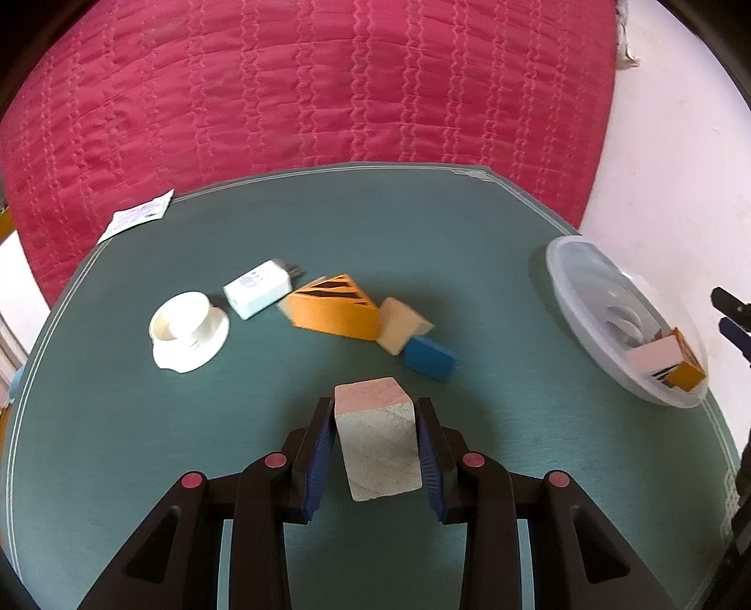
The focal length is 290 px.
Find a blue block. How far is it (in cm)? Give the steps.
Pixel: (430, 359)
Edge pixels: (405, 346), (453, 371)
Size in the image = √((453 − 405)² + (371 − 346)²) = 54 px
Real size ≈ 3.1 cm
Distance = focal length × real size / size in the image = 290 × 3.1 / 54 = 16.6 cm
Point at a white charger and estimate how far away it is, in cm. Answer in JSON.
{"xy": [258, 289], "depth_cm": 19.2}
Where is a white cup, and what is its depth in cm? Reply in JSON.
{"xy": [187, 328], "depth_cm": 16.5}
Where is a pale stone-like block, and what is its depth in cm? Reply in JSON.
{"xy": [378, 436], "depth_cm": 10.7}
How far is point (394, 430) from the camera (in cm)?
10.8
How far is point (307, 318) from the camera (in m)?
0.187
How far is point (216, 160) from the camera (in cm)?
40.5
